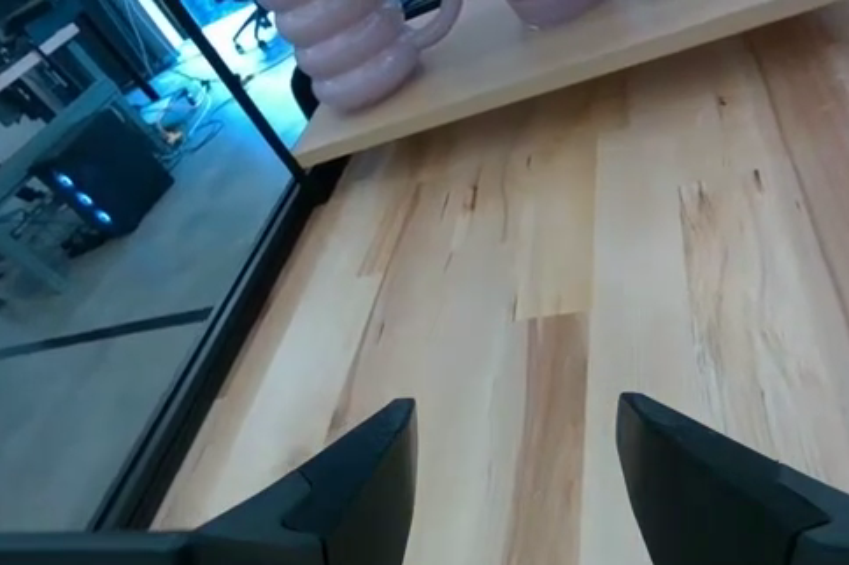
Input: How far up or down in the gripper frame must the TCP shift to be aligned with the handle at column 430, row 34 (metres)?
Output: The up/down offset of the handle at column 430, row 34 from the tool axis, in the gripper frame, is 0.111 metres up.
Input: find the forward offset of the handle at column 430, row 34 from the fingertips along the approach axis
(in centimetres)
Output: 35.8 centimetres.
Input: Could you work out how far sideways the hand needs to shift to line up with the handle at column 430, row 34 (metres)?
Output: 0.034 metres to the left.
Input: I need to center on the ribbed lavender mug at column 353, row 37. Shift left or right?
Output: Left!
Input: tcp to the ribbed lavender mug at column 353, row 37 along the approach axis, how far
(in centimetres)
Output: 31.9 centimetres in the pointing direction.
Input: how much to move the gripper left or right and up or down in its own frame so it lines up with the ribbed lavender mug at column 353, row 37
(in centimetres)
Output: Go 8.3 centimetres to the left and 10.5 centimetres up.
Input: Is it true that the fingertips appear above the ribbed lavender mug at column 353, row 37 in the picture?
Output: No.
